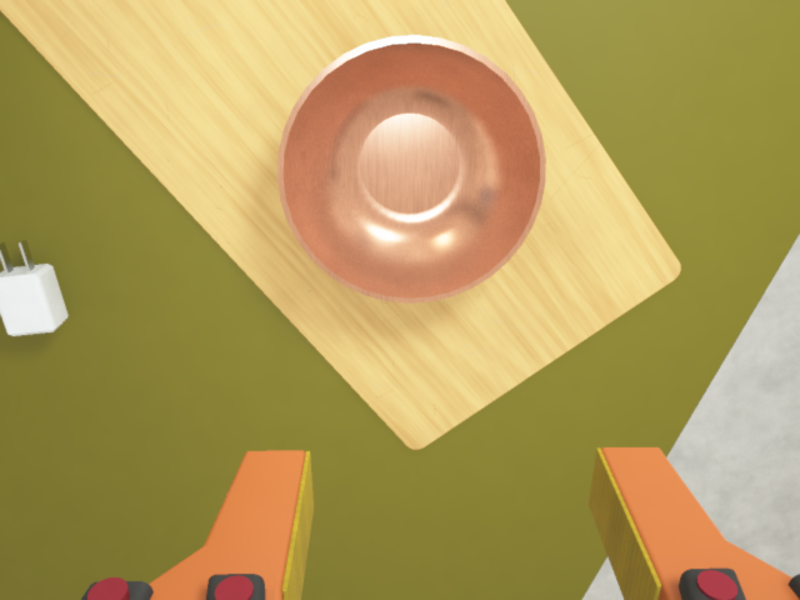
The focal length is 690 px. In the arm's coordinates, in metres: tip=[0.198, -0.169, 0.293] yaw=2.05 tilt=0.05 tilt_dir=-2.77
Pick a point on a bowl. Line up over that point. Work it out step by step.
Bowl: pixel (411, 169)
Going straight down, the gripper lands at: (405, 155)
Offset right in the image ≈ 0.003 m
Offset up in the image ≈ -0.009 m
Image right, in the arm's axes = (cos(yaw), sin(yaw)) = (cos(2.05), sin(2.05)) = (-0.461, 0.887)
Image up, in the arm's axes = (-sin(yaw), cos(yaw)) = (-0.887, -0.461)
Move = offset right × image right + offset up × image up = 0.003 × (-0.461, 0.887) + (-0.009) × (-0.887, -0.461) = (0.007, 0.007) m
Goal = tip + move = (0.198, -0.169) + (0.007, 0.007) = (0.205, -0.162) m
Length of the move = √(0.007² + 0.007²) = 0.010 m
Lined up before the move (within 0.02 m)? 0.010 < 0.02, so yes
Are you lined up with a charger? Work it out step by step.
Charger: pixel (29, 295)
Going straight down, the gripper lands at: (405, 155)
Offset right in the image ≈ -0.214 m
Offset up in the image ≈ -0.076 m
Image right, in the arm's axes = (cos(yaw), sin(yaw)) = (cos(2.05), sin(2.05)) = (-0.461, 0.887)
Image up, in the arm's axes = (-sin(yaw), cos(yaw)) = (-0.887, -0.461)
Move = offset right × image right + offset up × image up = -0.214 × (-0.461, 0.887) + (-0.076) × (-0.887, -0.461) = (0.166, -0.155) m
Goal = tip + move = (0.198, -0.169) + (0.166, -0.155) = (0.364, -0.324) m
Length of the move = √(0.166² + (-0.155)²) = 0.227 m
Lined up (within 0.02 m)? 0.227 ≥ 0.02, so no
